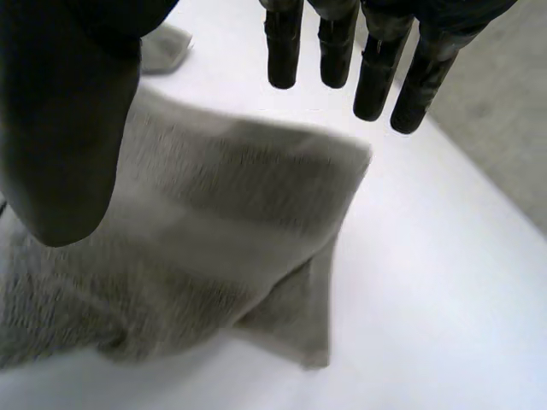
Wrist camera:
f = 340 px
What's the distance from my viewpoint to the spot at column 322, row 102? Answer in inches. 18.2 inches
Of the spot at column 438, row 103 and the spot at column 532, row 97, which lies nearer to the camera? The spot at column 532, row 97
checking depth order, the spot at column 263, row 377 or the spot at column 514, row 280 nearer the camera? The spot at column 263, row 377
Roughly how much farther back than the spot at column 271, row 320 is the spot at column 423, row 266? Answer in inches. 4.8 inches
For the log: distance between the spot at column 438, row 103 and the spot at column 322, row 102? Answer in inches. 12.3 inches
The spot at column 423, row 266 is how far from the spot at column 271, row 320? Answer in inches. 7.9 inches
